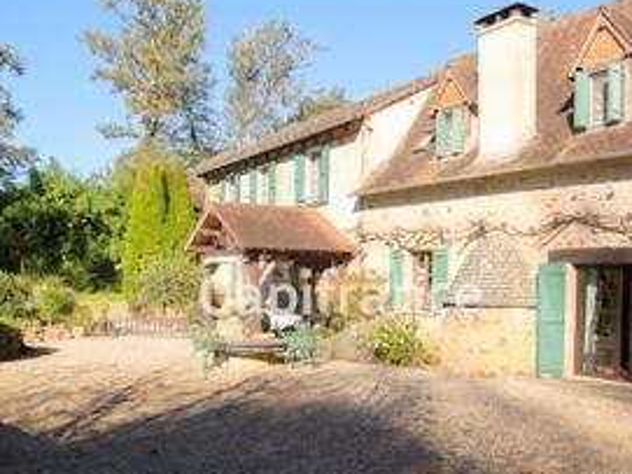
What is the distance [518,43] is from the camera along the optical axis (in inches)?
599

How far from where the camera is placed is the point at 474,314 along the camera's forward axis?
534 inches

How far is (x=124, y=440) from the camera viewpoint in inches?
325

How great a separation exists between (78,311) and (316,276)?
971cm

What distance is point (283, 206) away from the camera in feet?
68.5

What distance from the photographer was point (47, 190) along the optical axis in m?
37.7

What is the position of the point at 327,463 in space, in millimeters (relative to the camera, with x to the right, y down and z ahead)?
(109, 2024, 6950)

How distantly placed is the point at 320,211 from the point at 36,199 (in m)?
21.1

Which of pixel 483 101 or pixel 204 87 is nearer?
pixel 483 101

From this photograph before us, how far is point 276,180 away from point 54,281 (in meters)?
12.2

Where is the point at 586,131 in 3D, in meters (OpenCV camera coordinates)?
(4.79, -1.86, 13.50)

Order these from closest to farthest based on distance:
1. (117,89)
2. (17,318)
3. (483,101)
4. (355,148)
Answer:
(483,101) < (355,148) < (17,318) < (117,89)

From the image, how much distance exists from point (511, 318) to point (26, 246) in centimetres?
2888

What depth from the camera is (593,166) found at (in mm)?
13070

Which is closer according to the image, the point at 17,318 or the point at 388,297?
the point at 388,297

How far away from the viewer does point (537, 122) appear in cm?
1504

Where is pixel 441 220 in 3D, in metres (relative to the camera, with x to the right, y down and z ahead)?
(2.71, -0.35, 16.52)

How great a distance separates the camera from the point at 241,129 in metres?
43.2

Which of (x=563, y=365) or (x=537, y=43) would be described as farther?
(x=537, y=43)

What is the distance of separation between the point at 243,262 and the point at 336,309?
2.67m

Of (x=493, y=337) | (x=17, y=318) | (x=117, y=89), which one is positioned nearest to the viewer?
(x=493, y=337)

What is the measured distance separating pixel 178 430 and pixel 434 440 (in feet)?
9.48

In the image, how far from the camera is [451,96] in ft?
54.8
